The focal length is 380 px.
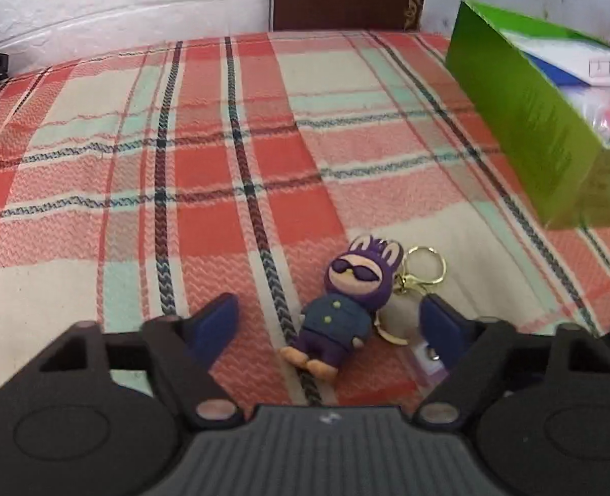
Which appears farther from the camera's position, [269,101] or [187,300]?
[269,101]

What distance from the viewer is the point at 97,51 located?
1.051 feet

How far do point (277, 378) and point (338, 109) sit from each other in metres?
0.184

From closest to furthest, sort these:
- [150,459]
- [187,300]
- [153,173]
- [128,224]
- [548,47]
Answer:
[150,459] < [187,300] < [128,224] < [153,173] < [548,47]

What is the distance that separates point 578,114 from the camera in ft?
0.477

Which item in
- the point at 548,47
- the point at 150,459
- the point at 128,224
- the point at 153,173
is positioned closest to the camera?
the point at 150,459

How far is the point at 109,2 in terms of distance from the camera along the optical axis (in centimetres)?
28.5

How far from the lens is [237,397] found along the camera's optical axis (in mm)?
132

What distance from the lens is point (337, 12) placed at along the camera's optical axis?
0.341 m

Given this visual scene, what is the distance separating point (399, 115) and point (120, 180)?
0.608 ft

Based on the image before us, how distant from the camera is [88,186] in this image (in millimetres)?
189

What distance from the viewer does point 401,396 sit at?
0.439 feet

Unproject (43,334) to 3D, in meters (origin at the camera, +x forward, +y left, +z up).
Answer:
(0.136, 0.117, -0.041)

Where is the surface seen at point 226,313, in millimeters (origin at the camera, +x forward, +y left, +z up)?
(129, 28, -23)

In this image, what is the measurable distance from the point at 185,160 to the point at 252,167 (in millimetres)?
40

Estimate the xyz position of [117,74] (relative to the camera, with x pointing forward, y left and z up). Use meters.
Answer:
(0.273, 0.166, 0.145)

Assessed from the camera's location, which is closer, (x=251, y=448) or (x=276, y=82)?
(x=251, y=448)

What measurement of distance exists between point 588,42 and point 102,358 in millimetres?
454

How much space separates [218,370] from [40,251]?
0.375 ft

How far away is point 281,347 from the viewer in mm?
144

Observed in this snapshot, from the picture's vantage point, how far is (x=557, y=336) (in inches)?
3.17

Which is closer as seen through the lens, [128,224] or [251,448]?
[251,448]

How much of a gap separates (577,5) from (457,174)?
0.457 m
